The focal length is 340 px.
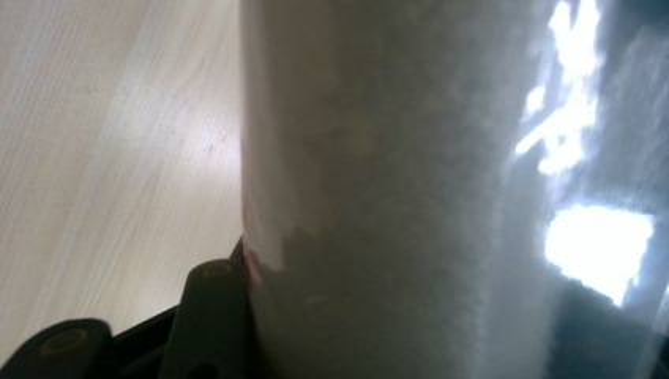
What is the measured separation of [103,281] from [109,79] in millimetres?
139

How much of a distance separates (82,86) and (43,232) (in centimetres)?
7.9

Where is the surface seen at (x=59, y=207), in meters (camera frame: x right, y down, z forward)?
(-0.147, 0.010, 0.182)

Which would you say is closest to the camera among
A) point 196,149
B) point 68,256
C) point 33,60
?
point 33,60

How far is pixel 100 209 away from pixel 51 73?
8.8 cm

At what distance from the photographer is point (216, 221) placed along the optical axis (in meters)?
0.403

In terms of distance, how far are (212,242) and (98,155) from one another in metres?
0.227

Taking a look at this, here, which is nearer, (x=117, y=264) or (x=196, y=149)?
(x=117, y=264)

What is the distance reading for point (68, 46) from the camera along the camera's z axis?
160 millimetres

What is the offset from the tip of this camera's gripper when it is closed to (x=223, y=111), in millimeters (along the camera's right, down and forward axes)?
(-119, -84, 229)

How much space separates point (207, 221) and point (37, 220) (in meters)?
0.212

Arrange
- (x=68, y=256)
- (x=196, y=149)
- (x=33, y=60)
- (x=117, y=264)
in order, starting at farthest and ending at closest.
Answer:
(x=196, y=149)
(x=117, y=264)
(x=68, y=256)
(x=33, y=60)

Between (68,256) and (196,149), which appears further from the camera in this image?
(196,149)

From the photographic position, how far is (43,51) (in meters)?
0.149

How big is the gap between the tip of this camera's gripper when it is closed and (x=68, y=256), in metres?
0.188

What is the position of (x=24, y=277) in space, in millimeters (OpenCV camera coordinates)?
(-158, 45, 174)

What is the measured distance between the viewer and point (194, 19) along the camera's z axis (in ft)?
0.823

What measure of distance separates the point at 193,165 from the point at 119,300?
12.6 centimetres

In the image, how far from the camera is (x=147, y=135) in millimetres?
238

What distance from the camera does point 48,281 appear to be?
19.0cm

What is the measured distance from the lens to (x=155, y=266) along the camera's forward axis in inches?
11.96

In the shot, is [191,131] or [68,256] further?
[191,131]

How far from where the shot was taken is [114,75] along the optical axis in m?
0.191

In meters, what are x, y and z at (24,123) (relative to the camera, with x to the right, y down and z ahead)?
(-0.137, -0.029, 0.150)

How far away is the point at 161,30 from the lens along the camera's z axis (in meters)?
0.220

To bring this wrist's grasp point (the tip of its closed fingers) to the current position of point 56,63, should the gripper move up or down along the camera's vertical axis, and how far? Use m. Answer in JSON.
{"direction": "up", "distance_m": 0.064}
